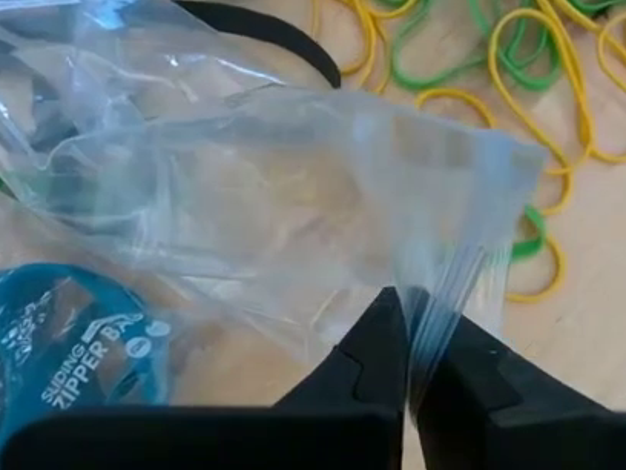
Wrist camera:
estimated depth of point (154,271):
20.6 centimetres
Euclidean the blue zipper label near (36,360)–point (278,157):
11.0 centimetres
more distant of the blue zipper label near (36,360) / point (364,381):
the blue zipper label near (36,360)
point (278,157) depth (from camera):
20.0 centimetres
camera depth of point (2,244):
21.5 centimetres
point (487,91) depth value:
20.2 centimetres
